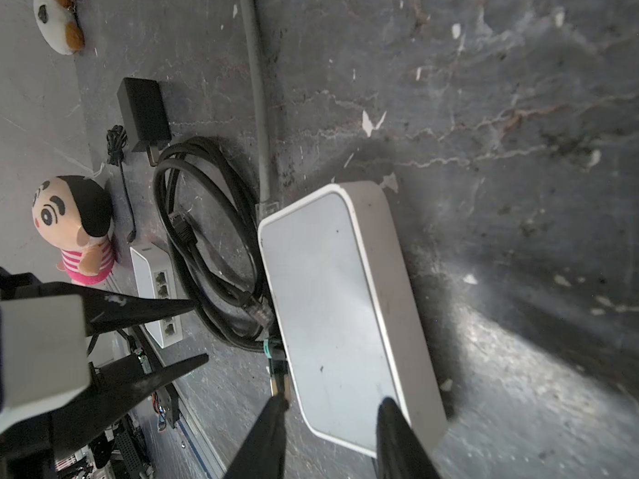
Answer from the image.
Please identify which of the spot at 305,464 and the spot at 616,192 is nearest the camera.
spot at 616,192
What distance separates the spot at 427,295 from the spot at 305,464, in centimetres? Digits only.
17.0
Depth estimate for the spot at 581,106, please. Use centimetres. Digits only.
7.7
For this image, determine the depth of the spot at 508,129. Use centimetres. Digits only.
9.0
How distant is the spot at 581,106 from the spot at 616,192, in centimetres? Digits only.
2.3
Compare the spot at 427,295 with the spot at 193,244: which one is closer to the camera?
spot at 427,295
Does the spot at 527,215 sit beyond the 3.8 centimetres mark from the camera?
yes
